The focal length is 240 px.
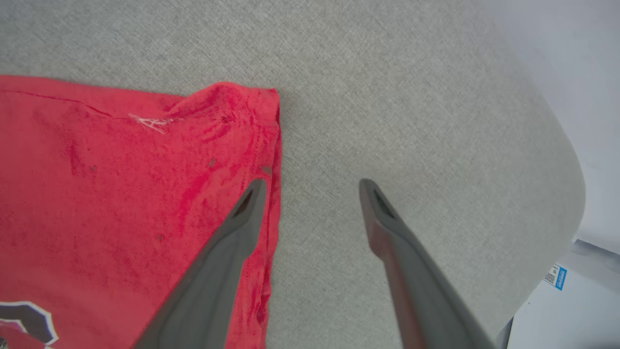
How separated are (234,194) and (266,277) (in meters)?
0.077

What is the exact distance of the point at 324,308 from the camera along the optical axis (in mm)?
210

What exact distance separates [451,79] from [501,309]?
0.283 metres

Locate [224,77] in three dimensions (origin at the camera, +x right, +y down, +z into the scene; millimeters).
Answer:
(-55, -61, 153)

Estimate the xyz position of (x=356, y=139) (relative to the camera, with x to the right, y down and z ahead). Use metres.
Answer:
(0.037, -0.025, 0.182)

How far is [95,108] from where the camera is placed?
13.6 cm

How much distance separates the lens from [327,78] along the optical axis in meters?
0.168

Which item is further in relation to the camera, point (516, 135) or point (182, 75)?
point (516, 135)

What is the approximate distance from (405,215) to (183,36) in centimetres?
21.3

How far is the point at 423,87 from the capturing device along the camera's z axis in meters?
0.189

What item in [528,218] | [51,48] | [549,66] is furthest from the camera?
[549,66]

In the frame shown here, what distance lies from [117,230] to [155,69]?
0.352ft

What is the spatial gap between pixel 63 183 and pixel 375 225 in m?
0.181

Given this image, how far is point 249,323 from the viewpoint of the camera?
19.1 centimetres

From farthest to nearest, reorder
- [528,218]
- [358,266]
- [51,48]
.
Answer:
1. [528,218]
2. [358,266]
3. [51,48]

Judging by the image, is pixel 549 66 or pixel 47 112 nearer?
pixel 47 112

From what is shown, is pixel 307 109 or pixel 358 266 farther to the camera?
pixel 358 266

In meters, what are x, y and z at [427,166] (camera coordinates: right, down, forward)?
(0.103, -0.005, 0.203)

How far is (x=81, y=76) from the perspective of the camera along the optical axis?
0.136 meters

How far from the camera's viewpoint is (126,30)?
0.447 ft

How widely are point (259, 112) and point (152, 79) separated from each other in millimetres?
69

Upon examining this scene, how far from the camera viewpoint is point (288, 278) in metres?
0.196

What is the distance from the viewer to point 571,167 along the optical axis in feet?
0.863
